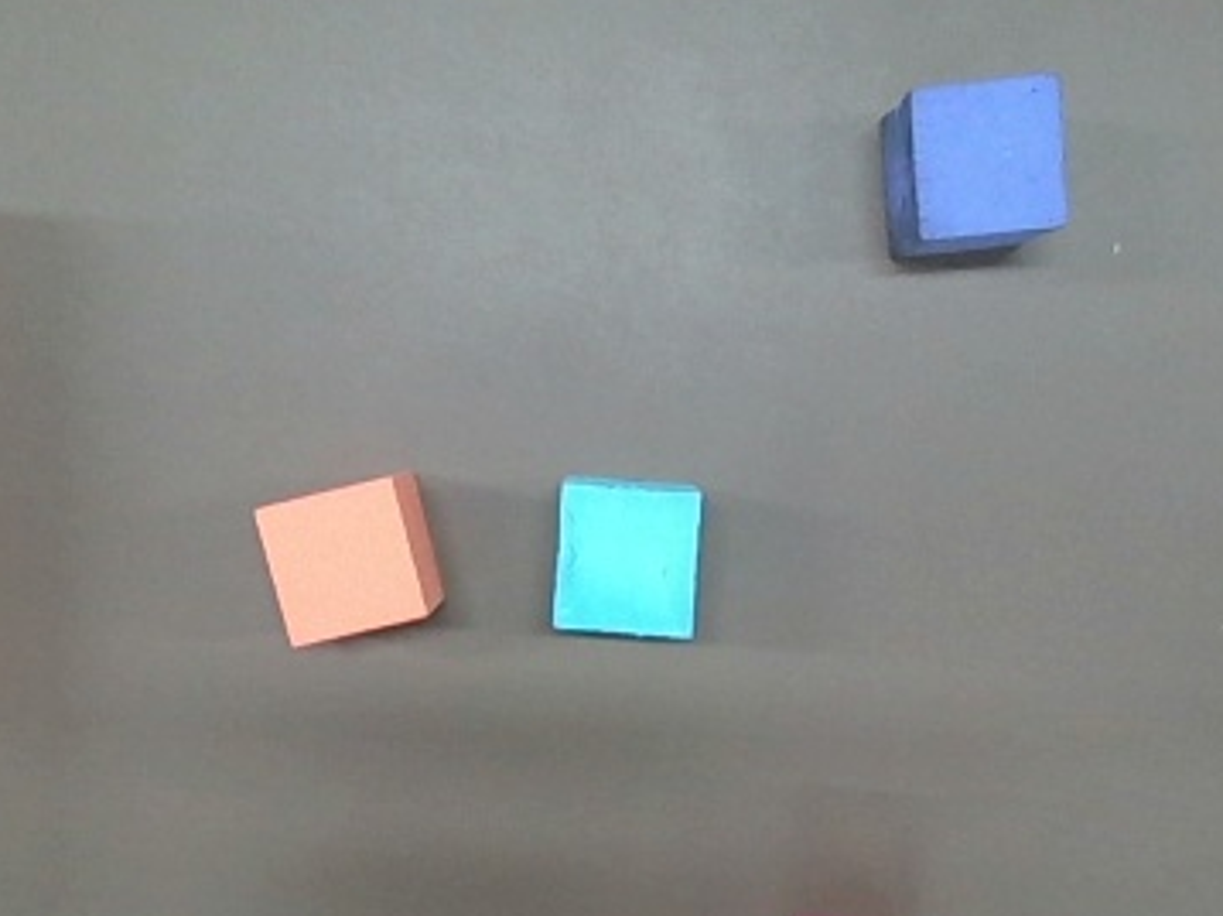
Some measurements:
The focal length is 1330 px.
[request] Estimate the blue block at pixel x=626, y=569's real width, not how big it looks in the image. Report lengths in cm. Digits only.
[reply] 5.7
